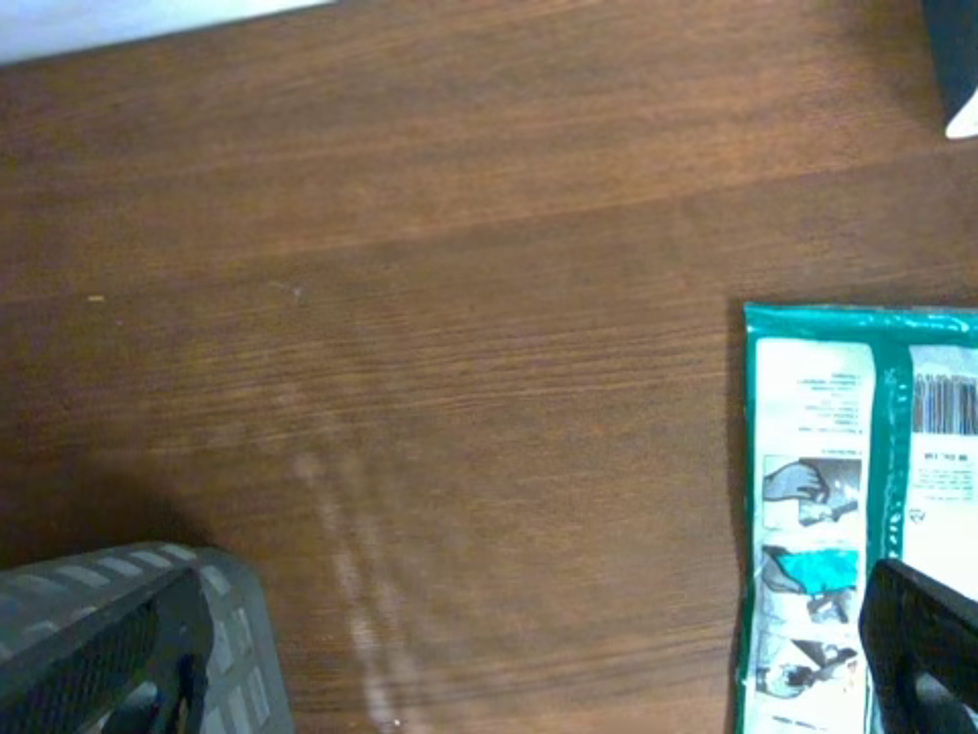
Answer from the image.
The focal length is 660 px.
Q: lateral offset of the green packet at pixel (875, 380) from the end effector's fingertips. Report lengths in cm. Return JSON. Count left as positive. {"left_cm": -17.6}
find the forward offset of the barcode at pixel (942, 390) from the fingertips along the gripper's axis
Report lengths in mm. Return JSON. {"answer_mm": 234}
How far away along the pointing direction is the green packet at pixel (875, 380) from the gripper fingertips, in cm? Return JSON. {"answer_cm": 23.8}
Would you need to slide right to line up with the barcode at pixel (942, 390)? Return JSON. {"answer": true}
